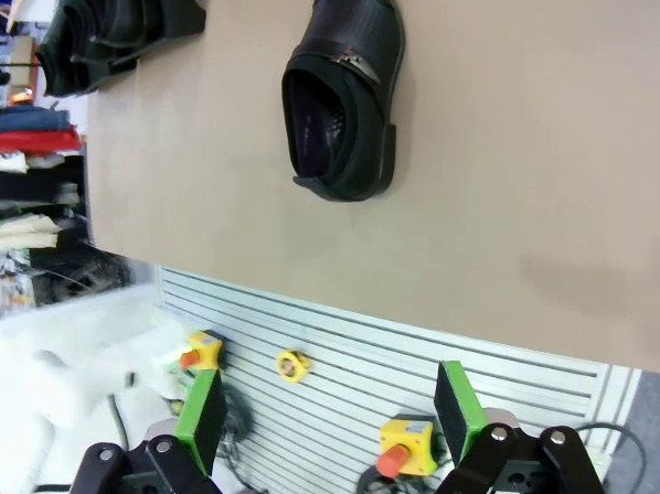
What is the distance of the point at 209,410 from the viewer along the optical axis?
119mm

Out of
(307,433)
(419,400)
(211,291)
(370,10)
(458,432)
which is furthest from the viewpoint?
(211,291)

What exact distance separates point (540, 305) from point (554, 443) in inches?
10.57

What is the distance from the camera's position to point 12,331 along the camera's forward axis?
54.76 inches

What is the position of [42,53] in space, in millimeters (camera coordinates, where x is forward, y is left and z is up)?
(592, 579, 399)

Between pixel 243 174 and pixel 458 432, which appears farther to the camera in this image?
pixel 243 174

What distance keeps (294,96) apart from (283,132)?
12.8 cm

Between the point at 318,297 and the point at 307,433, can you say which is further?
the point at 307,433

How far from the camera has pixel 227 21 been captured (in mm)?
500

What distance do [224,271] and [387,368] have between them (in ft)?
0.949

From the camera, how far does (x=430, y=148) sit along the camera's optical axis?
1.193 ft

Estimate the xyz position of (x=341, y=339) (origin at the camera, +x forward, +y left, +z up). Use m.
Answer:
(0.643, -0.019, -0.150)

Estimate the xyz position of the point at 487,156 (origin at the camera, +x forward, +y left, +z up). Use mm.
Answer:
(332, -140, 81)

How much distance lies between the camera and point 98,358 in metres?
0.749

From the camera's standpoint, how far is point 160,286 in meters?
0.981

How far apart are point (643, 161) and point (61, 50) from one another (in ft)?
3.039

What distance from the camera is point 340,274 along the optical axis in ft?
1.481

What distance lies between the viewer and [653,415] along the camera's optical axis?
35.7 centimetres

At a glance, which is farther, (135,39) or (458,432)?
(135,39)

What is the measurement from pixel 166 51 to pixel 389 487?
0.850 m

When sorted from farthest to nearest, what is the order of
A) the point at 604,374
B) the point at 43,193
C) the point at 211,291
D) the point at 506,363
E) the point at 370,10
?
the point at 43,193
the point at 211,291
the point at 506,363
the point at 604,374
the point at 370,10

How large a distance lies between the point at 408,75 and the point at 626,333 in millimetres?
314

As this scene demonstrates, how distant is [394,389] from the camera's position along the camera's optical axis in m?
0.594
